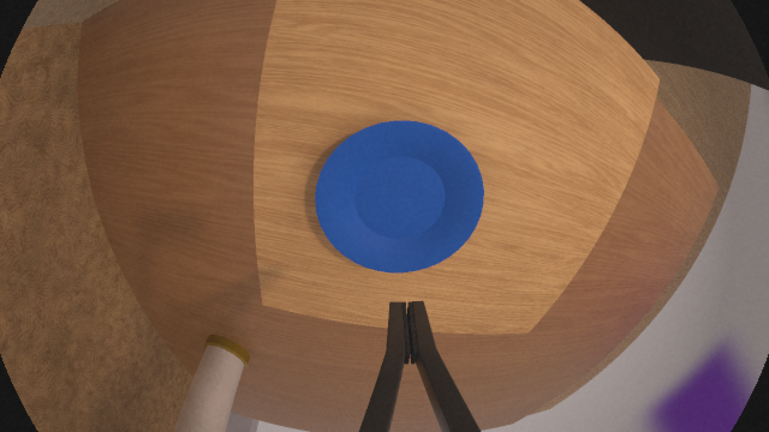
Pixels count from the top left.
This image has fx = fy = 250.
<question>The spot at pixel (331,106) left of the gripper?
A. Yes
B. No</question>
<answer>A.</answer>
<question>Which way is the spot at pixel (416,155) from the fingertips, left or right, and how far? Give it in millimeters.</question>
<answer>right 17 millimeters</answer>
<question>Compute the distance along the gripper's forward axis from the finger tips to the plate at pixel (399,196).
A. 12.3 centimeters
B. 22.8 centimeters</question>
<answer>A.</answer>
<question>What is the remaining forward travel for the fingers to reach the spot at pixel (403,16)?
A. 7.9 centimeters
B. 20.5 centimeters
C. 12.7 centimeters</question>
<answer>C.</answer>
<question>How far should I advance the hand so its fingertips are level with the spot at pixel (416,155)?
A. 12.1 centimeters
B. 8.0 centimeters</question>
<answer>A.</answer>
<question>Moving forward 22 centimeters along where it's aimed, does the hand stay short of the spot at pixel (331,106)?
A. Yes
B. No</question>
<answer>B.</answer>
